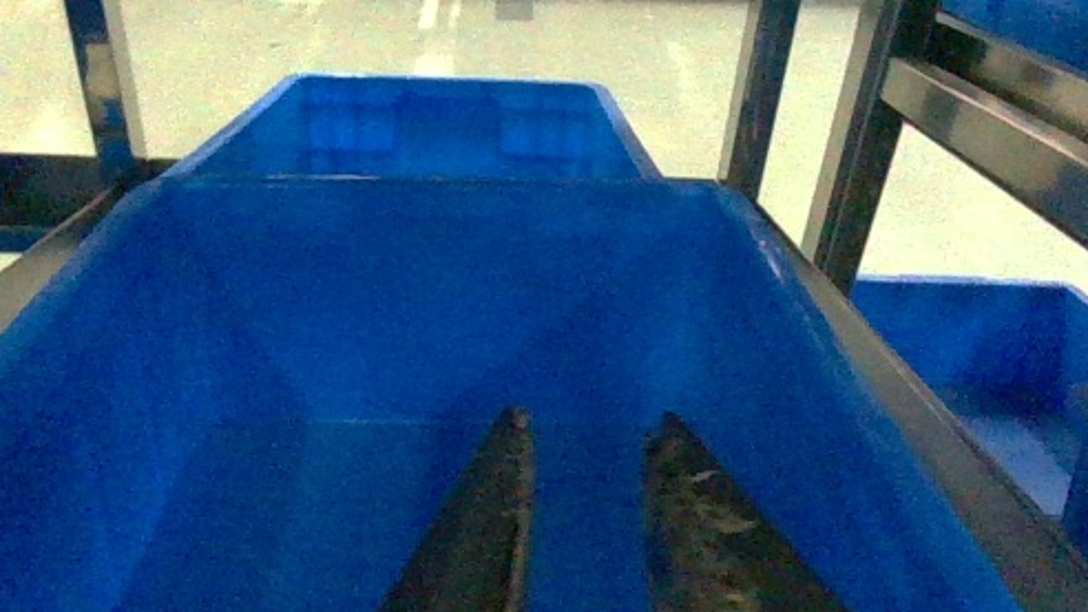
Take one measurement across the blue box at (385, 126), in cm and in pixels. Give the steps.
True size ≈ 34.0 cm
Edges: (229, 125), (631, 128)
Apparent size = √((631 - 229)² + (128 - 125)²) = 402 px
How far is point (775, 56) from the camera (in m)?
0.89
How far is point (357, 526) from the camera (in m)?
0.48
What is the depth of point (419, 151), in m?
0.95
